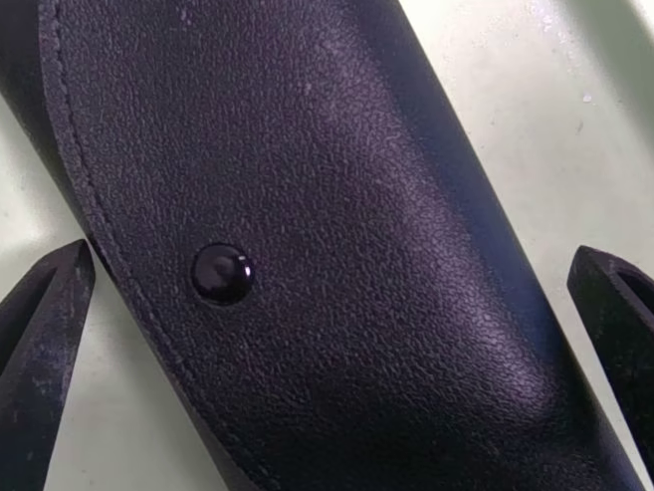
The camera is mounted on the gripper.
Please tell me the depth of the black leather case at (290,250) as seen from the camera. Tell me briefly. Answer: About 9.4cm from the camera.
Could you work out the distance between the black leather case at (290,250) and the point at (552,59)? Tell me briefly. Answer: roughly 9.2cm
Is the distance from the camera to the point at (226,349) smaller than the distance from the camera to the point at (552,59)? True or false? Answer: true
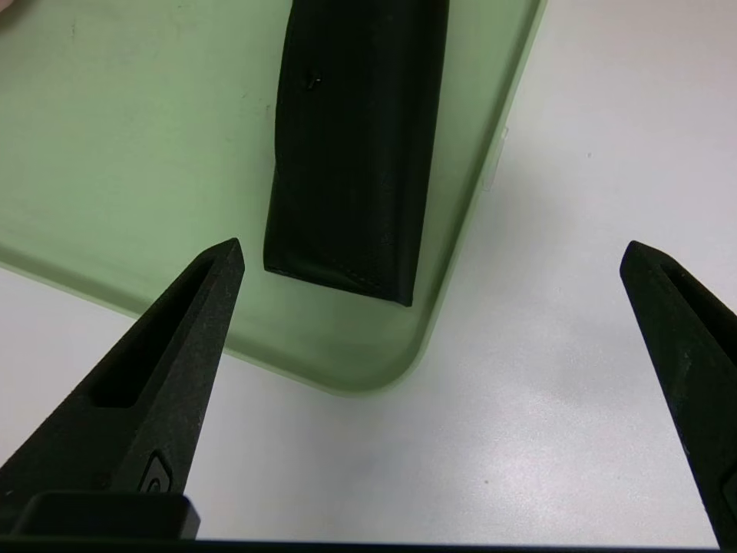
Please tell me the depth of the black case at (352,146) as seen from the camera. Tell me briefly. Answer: About 19.7cm from the camera.
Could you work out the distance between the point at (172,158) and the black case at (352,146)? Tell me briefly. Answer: roughly 10.5cm
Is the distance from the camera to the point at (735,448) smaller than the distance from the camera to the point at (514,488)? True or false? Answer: true
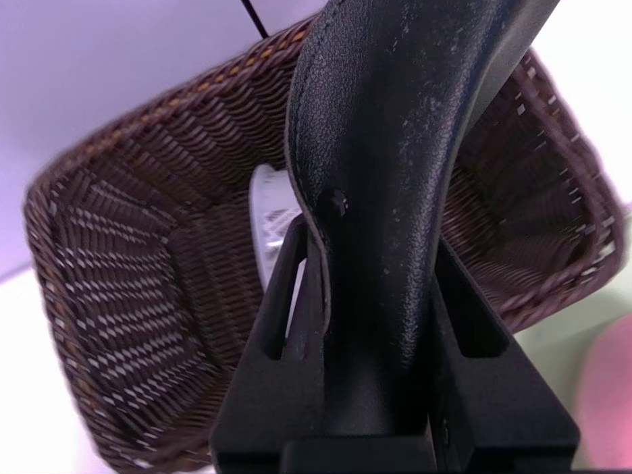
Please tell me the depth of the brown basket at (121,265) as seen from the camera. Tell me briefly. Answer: About 30.5cm from the camera.
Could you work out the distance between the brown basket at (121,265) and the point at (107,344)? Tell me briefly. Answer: roughly 6.1cm
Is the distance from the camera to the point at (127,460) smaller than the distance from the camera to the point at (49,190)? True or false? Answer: true
